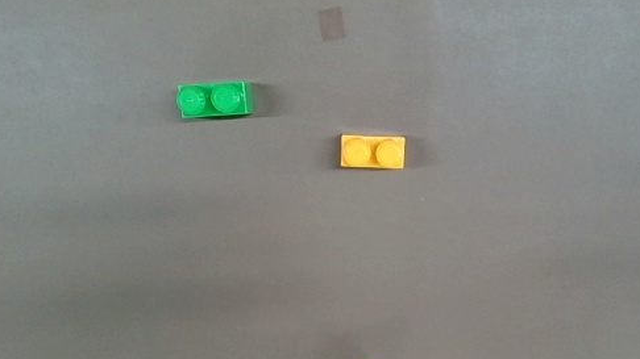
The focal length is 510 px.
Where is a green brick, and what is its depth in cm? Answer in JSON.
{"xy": [215, 99], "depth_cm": 47.4}
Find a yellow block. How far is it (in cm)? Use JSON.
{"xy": [361, 151], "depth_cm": 49.3}
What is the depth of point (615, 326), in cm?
59.6
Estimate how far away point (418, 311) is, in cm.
58.2
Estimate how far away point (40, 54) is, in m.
0.50
